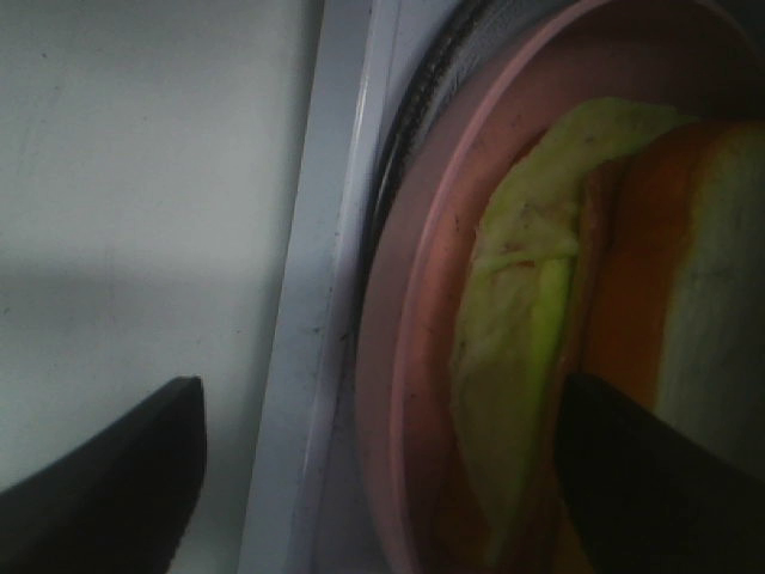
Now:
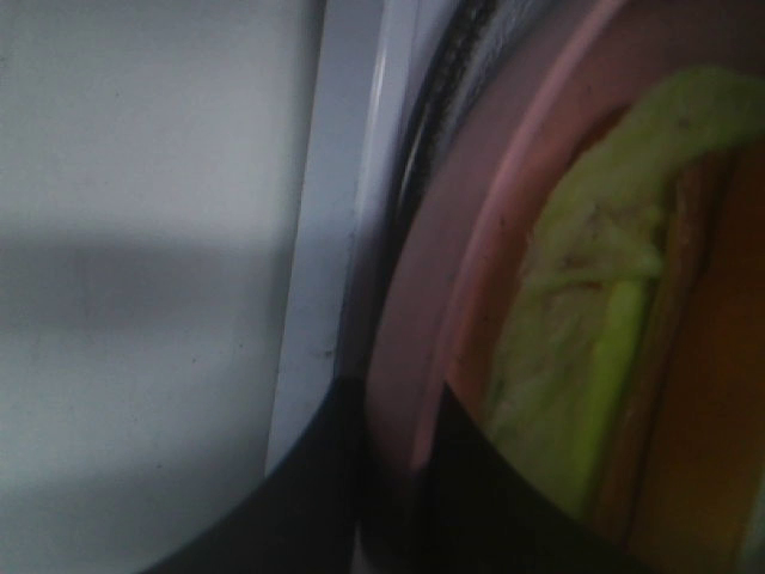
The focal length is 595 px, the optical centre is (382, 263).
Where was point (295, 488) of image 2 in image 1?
on the gripper
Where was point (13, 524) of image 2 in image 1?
[43, 467]
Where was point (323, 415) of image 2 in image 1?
on the gripper
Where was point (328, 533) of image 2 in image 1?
on the gripper
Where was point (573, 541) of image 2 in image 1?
on the gripper
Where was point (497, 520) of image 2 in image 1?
on the gripper
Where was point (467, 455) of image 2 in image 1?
on the gripper
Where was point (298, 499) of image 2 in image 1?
on the gripper
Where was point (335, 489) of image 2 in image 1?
on the gripper
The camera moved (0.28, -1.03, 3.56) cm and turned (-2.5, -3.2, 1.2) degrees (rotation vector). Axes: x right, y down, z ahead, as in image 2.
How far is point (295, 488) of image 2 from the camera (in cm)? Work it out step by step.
Match in image 1: it moves with the camera, so can't triangulate
Estimated depth ≈ 7.7 cm
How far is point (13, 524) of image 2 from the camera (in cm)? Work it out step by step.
Match in image 1: (43, 467)
Lens distortion: small
Without the rotation = (43, 467) rotated by (2.5, 3.2, -1.2) degrees = (94, 439)
Shift in y = 439 − 524 = -85 px
Pixels from centre = 439 − 263 = 176 px
Depth = (focal length × move down − pixels from centre × move ahead) / shift = (595 × (-1.03) − 176 × 3.56) / (-85) = (-612.85 − 626.56) / (-85) = -1239.41 / (-85) = 14.6 cm
